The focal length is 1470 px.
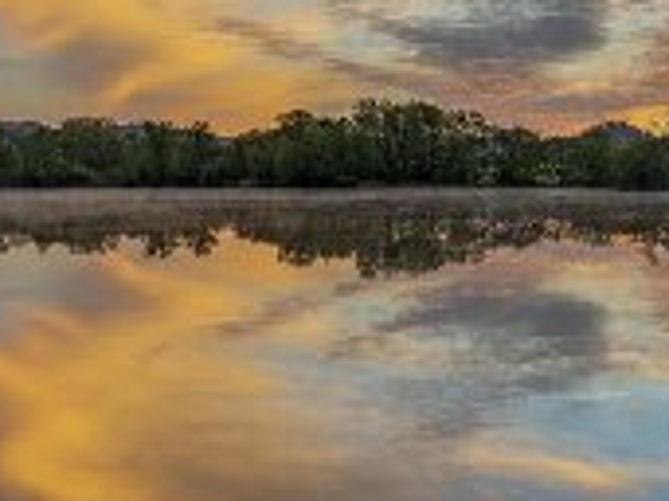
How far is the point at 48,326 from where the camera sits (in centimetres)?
2058

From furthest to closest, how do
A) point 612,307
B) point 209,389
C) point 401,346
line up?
point 612,307
point 401,346
point 209,389

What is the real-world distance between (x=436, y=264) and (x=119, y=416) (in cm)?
2010

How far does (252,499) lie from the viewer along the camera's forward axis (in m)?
9.63

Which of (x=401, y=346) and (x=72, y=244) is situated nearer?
(x=401, y=346)

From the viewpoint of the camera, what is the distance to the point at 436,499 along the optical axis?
373 inches

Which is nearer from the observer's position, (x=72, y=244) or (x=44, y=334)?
(x=44, y=334)

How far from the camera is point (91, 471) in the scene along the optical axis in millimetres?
10663

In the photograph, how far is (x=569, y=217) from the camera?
66632 mm

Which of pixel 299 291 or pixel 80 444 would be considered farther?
pixel 299 291

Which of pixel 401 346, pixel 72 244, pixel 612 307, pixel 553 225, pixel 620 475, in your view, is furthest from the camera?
pixel 553 225

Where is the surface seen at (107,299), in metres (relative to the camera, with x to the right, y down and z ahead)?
(-3.62, 0.79, 24.76)

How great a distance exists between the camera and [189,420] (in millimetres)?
12700

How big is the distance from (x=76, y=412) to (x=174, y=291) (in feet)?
41.8

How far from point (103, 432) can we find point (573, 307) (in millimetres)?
11352

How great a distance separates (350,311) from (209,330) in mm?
3065

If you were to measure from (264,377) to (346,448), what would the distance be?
3.99 meters

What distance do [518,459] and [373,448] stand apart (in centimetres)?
125

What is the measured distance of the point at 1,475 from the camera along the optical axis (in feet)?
34.9

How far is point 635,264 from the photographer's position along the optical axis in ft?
106

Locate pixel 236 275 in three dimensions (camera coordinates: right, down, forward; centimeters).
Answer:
(-187, 50, 2958)

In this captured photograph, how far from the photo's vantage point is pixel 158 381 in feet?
49.5

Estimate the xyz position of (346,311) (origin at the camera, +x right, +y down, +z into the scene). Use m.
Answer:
(0.20, 0.90, 22.15)
